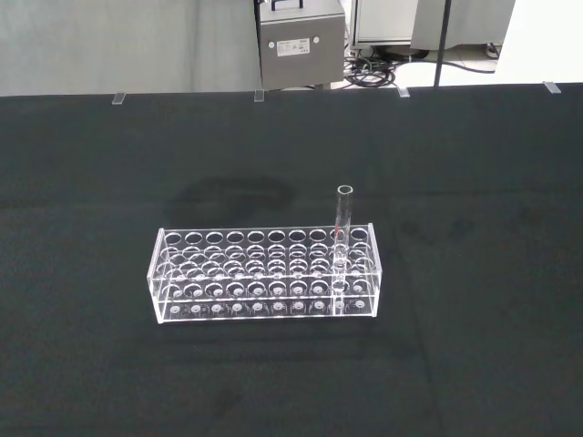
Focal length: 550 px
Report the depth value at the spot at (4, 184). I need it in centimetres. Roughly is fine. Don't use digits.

eighty-three centimetres

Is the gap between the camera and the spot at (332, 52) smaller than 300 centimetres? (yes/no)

yes

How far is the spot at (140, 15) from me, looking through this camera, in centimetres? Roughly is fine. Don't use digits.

one hundred fifty-five centimetres

